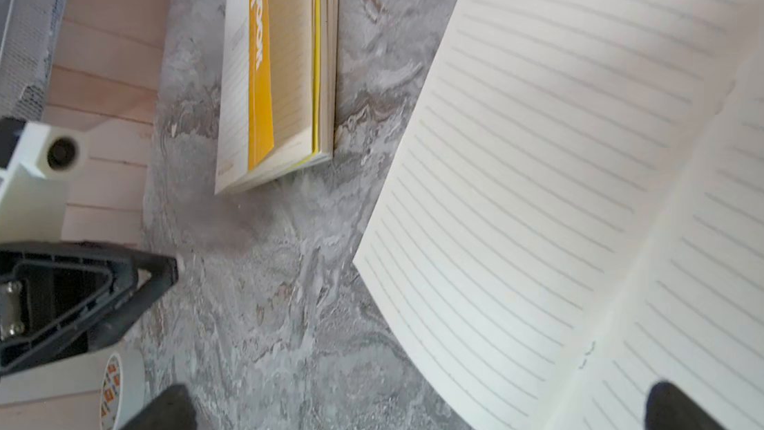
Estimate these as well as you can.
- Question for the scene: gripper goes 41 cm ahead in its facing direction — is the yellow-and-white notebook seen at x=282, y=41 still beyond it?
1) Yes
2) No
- 2)
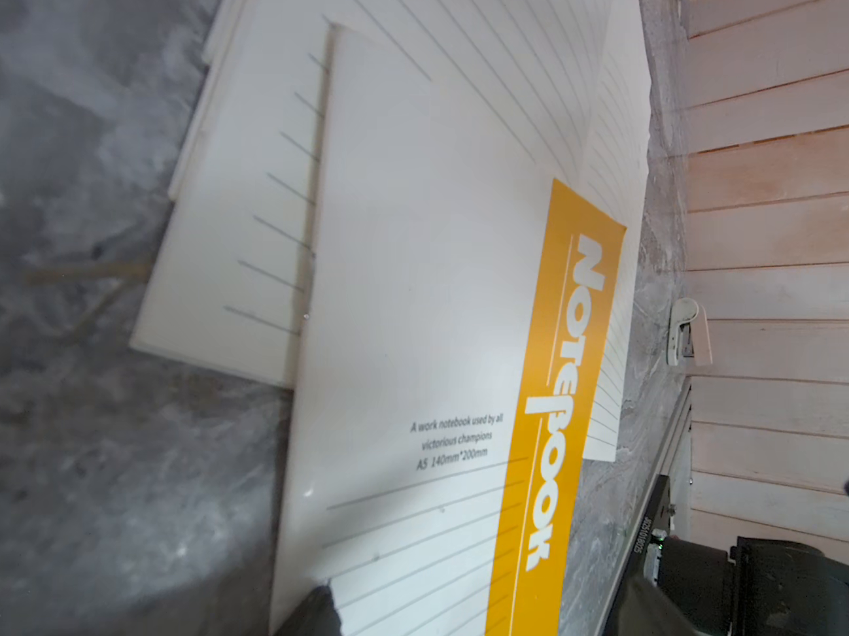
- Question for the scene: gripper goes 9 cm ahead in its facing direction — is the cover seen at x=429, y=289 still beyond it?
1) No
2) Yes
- 1)
